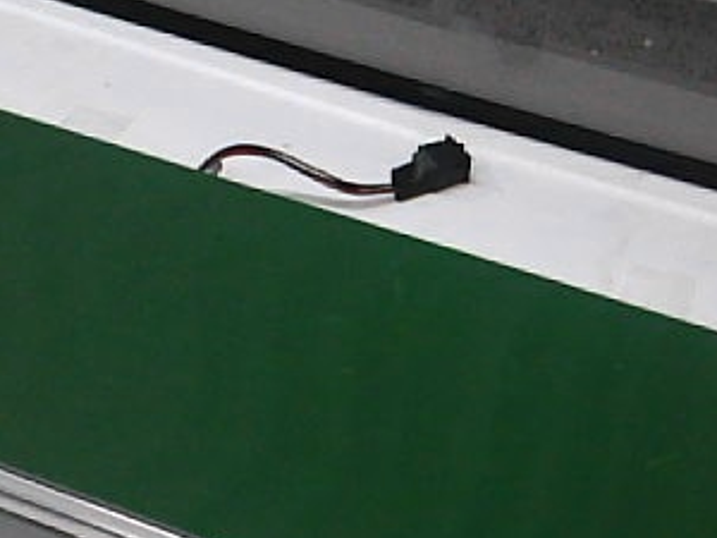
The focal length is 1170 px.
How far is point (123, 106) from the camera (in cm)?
57.7
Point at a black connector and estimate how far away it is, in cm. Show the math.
Location: (440, 166)
Endpoints: (394, 179), (469, 155)
Size in pixels = √((469 - 394)² + (179 - 155)²) = 79 px
True size ≈ 3.8 cm
Distance from the camera = focal length × true size / size in pixels = 1170 × 3.8 / 79 = 56.3 cm
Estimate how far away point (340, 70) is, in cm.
60.5
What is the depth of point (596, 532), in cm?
34.6
